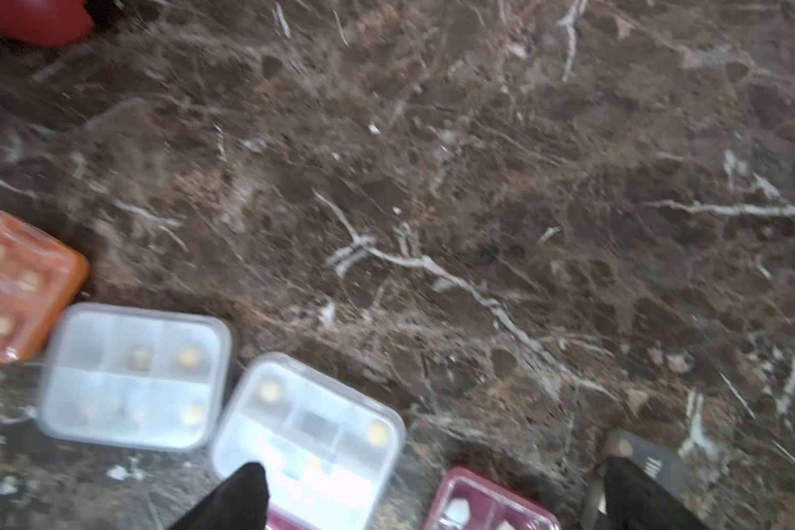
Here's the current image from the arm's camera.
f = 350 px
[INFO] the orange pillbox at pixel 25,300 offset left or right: Left: 249 millimetres.
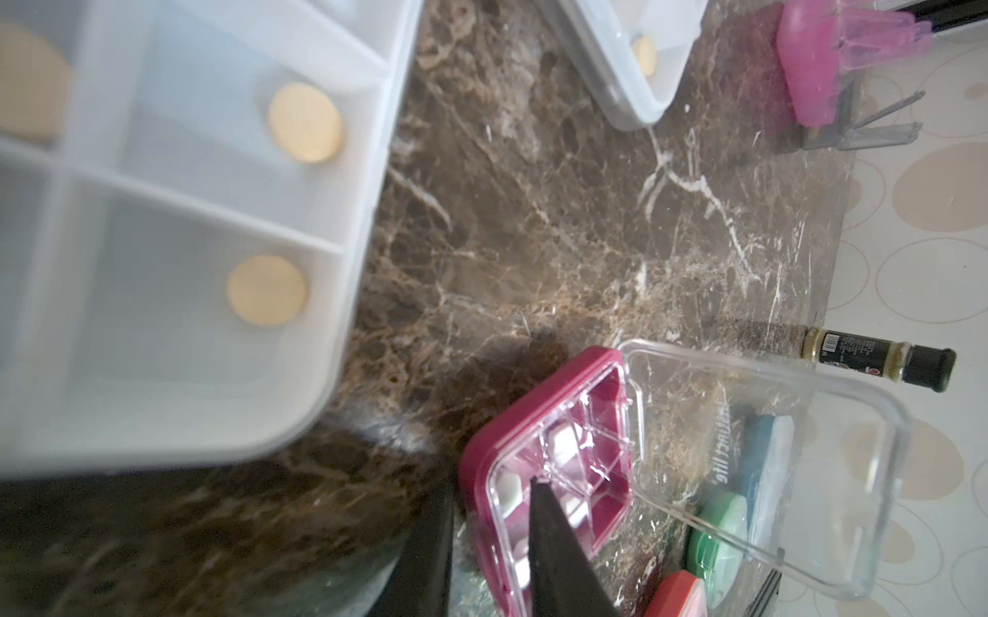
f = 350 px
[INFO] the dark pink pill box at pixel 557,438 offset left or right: Right: 22 millimetres.
